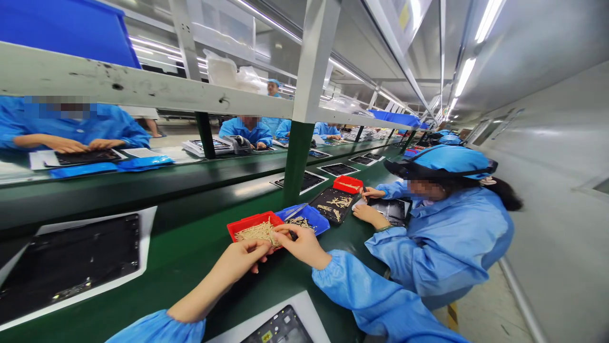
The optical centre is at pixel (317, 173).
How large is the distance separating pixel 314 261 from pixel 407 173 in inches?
14.58

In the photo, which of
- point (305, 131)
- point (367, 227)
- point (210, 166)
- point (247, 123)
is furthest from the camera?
point (247, 123)

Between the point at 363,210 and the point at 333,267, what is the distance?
302mm

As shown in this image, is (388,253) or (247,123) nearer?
(388,253)

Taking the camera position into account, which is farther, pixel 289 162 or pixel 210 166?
pixel 210 166

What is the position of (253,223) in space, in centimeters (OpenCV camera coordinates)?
(-19.5, 20.1, 45.1)

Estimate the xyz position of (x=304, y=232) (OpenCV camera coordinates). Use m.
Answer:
(-0.028, 0.168, 0.317)

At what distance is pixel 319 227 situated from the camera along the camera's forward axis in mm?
473

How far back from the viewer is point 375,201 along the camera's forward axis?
27.69 inches

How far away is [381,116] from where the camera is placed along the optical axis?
1712mm

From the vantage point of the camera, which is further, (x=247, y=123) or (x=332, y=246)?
(x=247, y=123)

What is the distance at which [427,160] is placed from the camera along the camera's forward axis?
1.432 ft

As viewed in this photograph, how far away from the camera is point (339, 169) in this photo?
1036 mm

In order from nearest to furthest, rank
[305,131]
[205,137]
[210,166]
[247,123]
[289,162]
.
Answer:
1. [305,131]
2. [289,162]
3. [205,137]
4. [210,166]
5. [247,123]

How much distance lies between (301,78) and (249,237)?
1.673 feet

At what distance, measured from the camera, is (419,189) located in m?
0.506

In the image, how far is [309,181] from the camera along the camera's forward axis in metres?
0.810

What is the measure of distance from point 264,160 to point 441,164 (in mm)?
1103

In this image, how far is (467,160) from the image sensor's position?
389mm

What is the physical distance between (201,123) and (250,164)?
509 mm

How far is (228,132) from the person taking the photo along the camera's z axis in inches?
45.32

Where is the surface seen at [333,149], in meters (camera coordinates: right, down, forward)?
(0.233, -0.474, 2.263)

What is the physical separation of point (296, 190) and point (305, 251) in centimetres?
21.4
